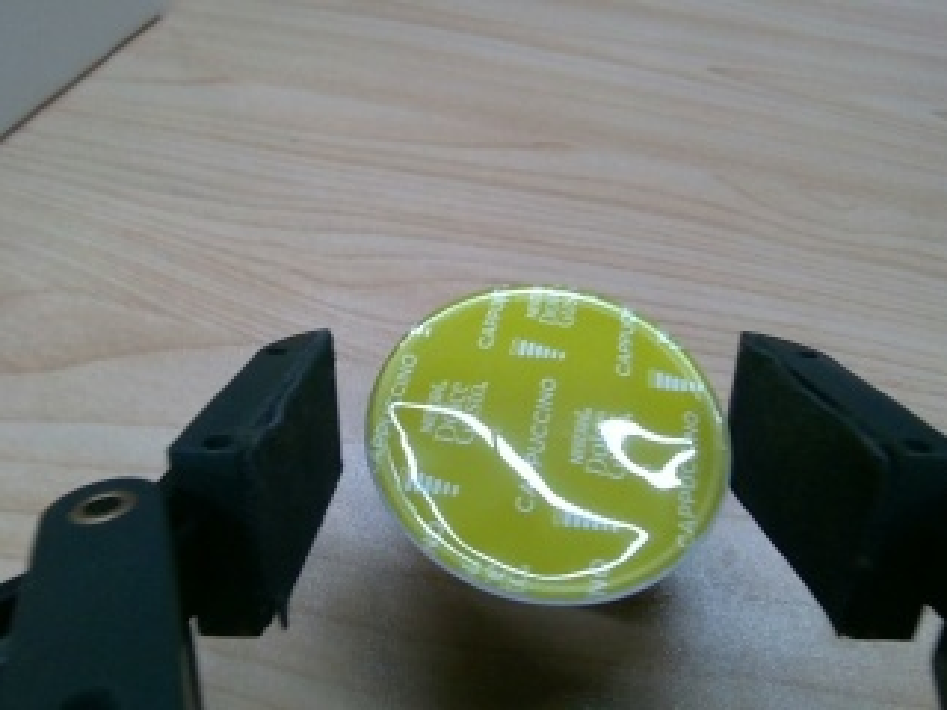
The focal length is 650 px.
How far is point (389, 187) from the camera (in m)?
0.180
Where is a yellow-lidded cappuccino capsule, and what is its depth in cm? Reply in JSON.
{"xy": [548, 448], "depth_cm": 9.2}
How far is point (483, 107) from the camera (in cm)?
20.6
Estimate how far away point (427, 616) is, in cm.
11.2
